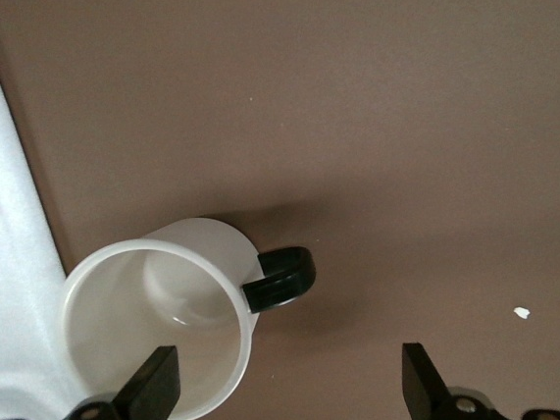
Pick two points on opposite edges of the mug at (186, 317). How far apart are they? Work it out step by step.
Physical size ≈ 9.2 cm
Opposite edges: (71, 273), (251, 342)
Size in pixels = sqrt((251 - 71)^2 + (342 - 273)^2) = 193 px
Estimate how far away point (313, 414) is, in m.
0.278
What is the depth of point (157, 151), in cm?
24.9
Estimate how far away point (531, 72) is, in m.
0.237
